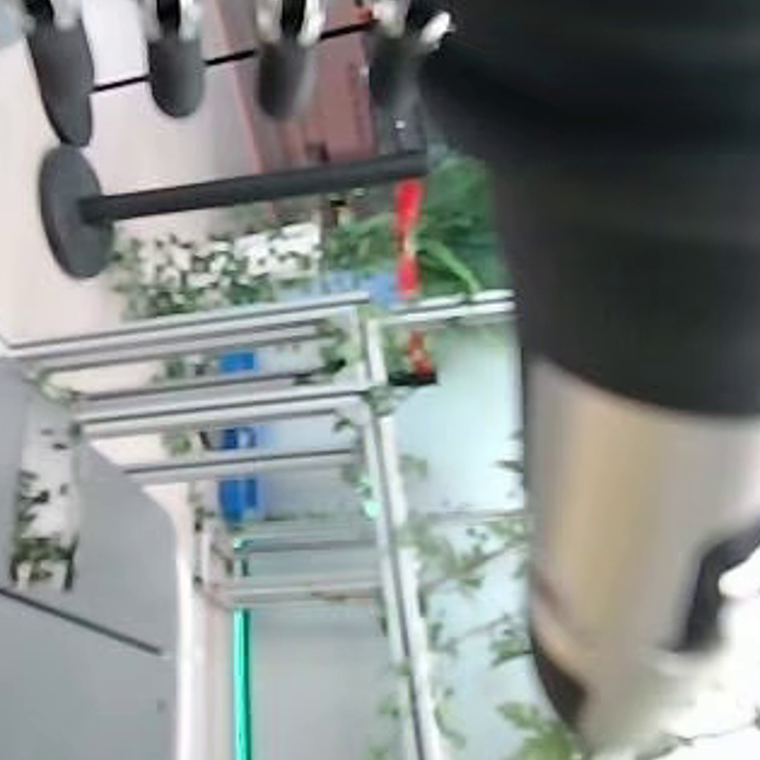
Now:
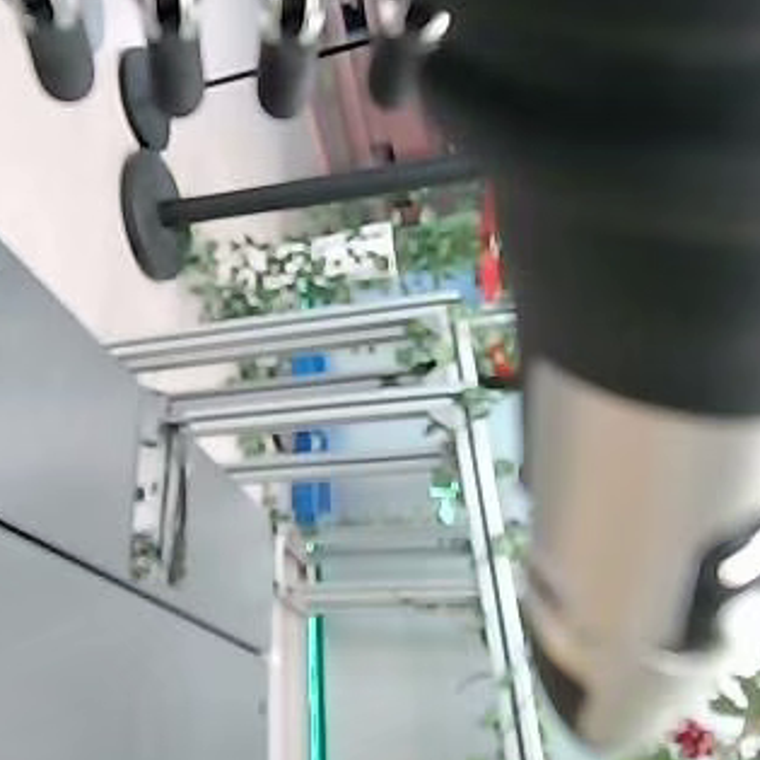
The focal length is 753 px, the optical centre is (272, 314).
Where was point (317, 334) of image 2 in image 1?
[240, 332]
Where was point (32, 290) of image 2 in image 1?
out of view
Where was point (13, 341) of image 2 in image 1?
out of view
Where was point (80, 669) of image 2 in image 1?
out of view
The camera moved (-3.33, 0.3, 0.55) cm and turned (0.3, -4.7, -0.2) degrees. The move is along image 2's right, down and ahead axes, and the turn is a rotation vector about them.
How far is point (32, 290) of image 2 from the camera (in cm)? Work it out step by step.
Same point in image 1: out of view, so can't triangulate
Depth ≈ 38.8 cm
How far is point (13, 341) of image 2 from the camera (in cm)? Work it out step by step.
Same point in image 1: out of view, so can't triangulate
Depth ≈ 36.3 cm
